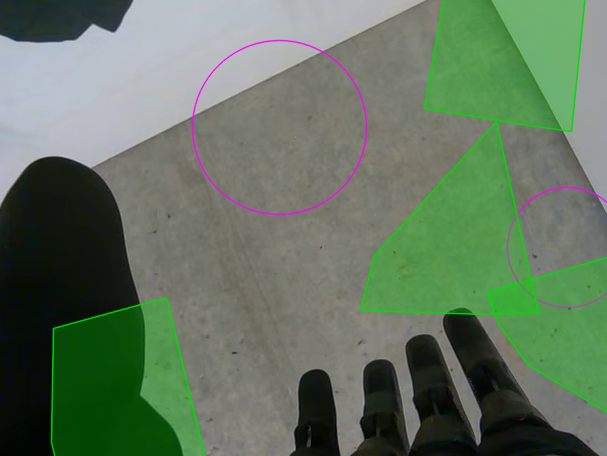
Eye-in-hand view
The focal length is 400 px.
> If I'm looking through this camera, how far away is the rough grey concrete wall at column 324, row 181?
27.4 in
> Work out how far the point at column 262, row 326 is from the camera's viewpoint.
27.4 in
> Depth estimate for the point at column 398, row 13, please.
27.1 in
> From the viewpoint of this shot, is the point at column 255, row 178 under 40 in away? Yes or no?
Yes
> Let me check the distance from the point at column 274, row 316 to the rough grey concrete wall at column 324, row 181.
9.8 in
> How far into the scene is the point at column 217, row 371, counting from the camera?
27.8 in
